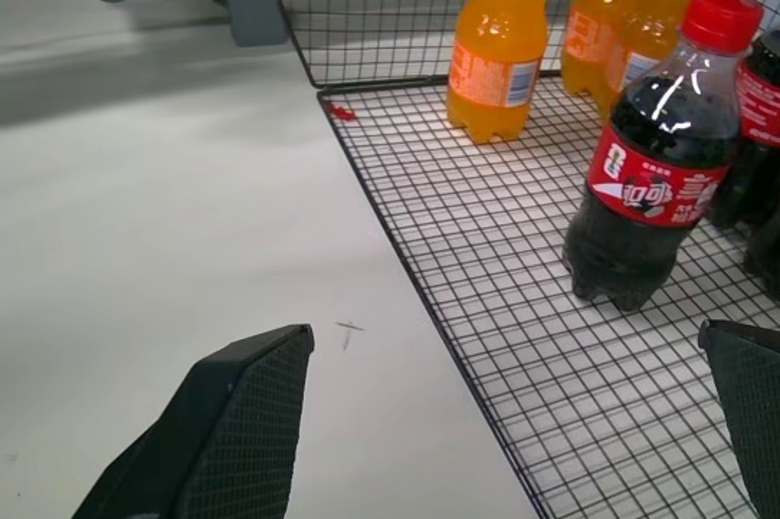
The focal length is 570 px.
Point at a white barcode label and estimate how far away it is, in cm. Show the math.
Position in the image: (523, 72)
Edge pixels: (518, 106), (526, 63)
Apparent size = sqrt((526 - 518)^2 + (106 - 63)^2) = 44 px
True size ≈ 2.9 cm
Distance = focal length * true size / apparent size = 570 * 2.9 / 44 = 37.6 cm
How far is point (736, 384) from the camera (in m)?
0.092
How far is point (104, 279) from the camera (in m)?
0.285
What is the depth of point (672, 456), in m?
0.269
